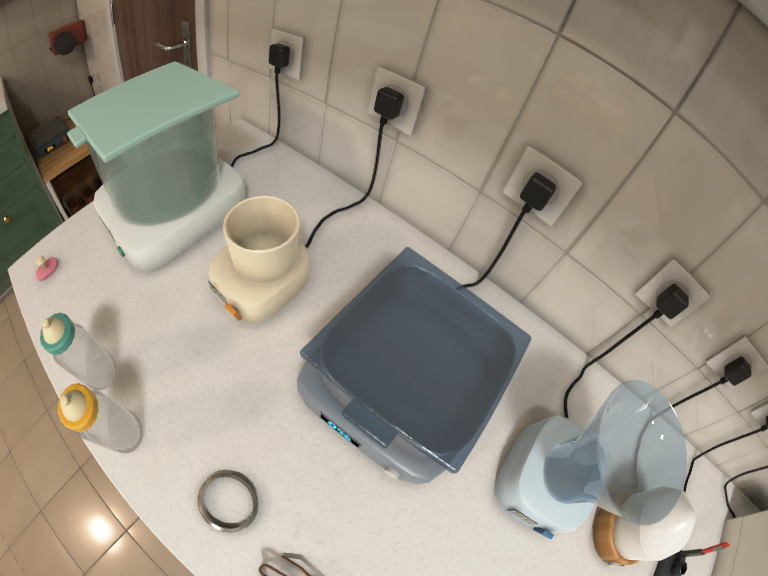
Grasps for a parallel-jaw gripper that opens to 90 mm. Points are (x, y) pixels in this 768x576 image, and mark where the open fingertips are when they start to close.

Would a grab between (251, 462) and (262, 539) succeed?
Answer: No

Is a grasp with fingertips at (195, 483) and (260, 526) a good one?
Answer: Yes

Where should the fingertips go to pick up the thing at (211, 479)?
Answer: [[223, 465], [235, 541]]

